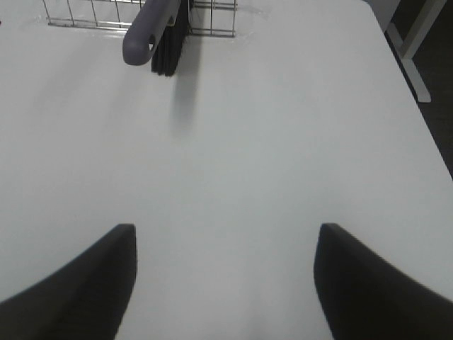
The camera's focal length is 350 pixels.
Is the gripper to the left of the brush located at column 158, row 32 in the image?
no
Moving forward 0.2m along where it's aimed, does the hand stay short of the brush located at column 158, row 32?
yes
